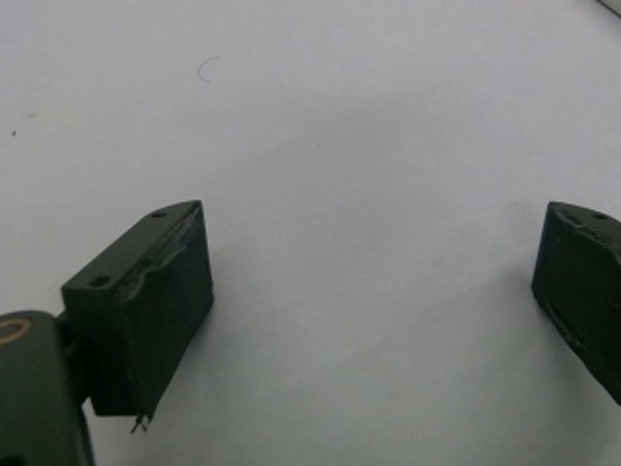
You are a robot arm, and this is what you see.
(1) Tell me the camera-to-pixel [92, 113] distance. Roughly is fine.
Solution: Approximately 13 cm.
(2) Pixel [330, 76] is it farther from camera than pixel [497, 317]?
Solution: Yes.
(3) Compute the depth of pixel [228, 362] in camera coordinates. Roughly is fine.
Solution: Approximately 10 cm.
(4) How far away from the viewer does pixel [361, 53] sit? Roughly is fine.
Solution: Approximately 13 cm.
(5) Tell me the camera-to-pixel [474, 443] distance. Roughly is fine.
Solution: Approximately 9 cm.
